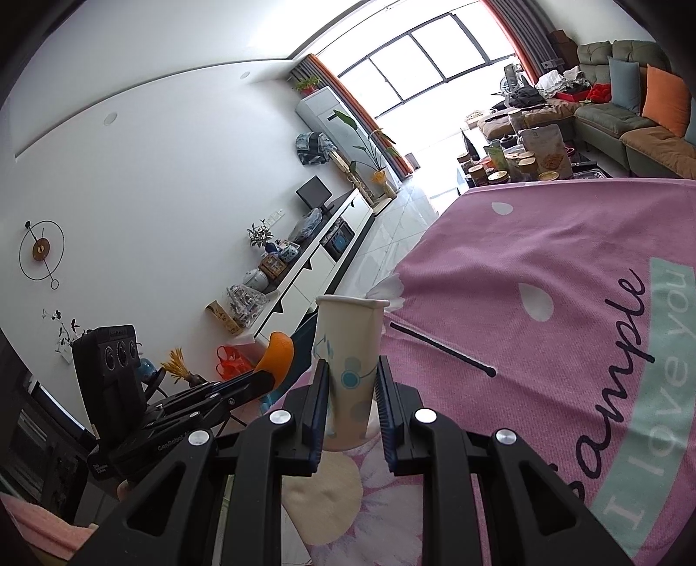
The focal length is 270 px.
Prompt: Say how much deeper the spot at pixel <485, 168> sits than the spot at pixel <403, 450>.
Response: Roughly 794 mm.

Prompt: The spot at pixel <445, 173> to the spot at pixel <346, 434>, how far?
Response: roughly 3082 mm

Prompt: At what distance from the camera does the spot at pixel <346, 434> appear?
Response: Roughly 102 mm from the viewpoint.

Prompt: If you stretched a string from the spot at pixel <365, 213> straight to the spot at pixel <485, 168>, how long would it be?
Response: Around 1970 mm.

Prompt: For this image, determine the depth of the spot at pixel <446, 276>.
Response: The camera is 234 mm from the spot at pixel <446, 276>.

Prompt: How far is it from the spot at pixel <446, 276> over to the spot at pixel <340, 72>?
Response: I'd say 4684 mm.

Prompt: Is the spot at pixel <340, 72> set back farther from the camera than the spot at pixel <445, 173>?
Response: Yes.

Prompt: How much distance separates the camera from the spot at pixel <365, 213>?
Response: Its depth is about 2747 mm.

